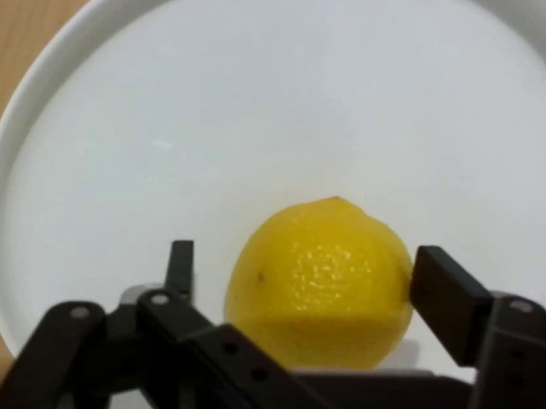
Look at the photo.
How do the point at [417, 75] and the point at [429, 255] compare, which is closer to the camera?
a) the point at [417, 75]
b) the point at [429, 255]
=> b)
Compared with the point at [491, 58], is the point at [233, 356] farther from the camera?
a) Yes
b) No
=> b)
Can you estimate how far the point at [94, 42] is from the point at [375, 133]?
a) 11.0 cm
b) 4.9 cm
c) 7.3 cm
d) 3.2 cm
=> a)
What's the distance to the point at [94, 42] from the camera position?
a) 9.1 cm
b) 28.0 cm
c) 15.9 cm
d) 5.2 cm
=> c)
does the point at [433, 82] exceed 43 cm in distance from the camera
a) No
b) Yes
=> a)
